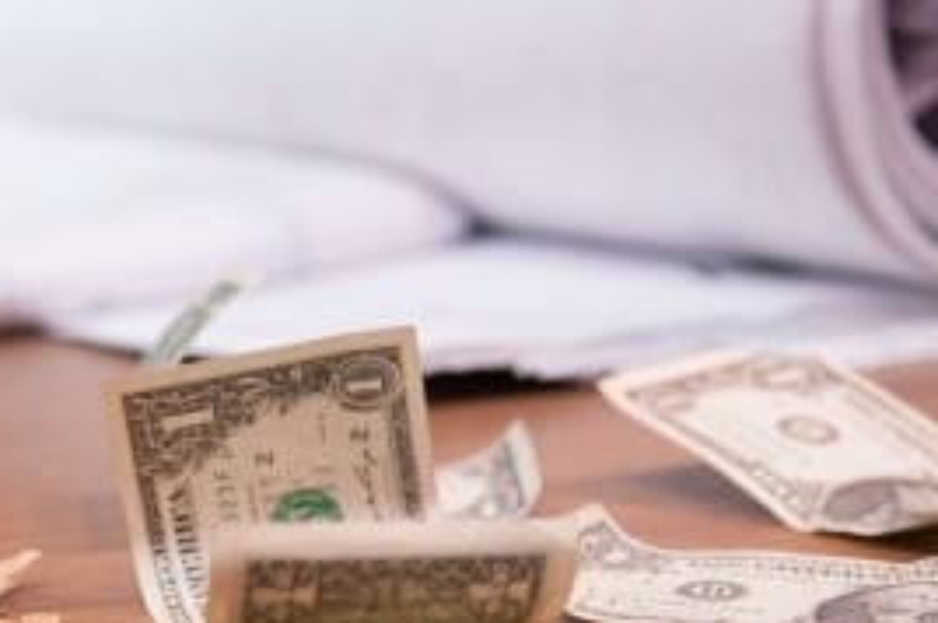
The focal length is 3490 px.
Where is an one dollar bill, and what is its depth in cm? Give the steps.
Pixel: (264, 453)
Edge pixels: (127, 516), (421, 383)
Size in the image = √((421 - 127)² + (516 - 383)²) = 323 px
Physical size ≈ 6.4 cm
Depth = focal length × physical size / size in the image = 3490 × 6.4 / 323 = 69.2 cm
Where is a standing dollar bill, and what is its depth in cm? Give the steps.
Pixel: (379, 579)
Edge pixels: (211, 593), (572, 565)
Size in the image = √((572 - 211)² + (593 - 565)²) = 362 px
Physical size ≈ 6.5 cm
Depth = focal length × physical size / size in the image = 3490 × 6.5 / 362 = 62.7 cm
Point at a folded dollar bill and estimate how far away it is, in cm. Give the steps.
Pixel: (320, 502)
Edge pixels: (117, 460), (572, 554)
Size in the image = √((572 - 117)² + (554 - 460)²) = 465 px
Physical size ≈ 9.2 cm
Depth = focal length × physical size / size in the image = 3490 × 9.2 / 465 = 69.0 cm
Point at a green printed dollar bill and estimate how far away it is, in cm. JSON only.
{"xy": [841, 446], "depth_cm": 78.3}
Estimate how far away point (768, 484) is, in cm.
76.3
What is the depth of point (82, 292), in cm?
109.9
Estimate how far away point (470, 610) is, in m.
0.644
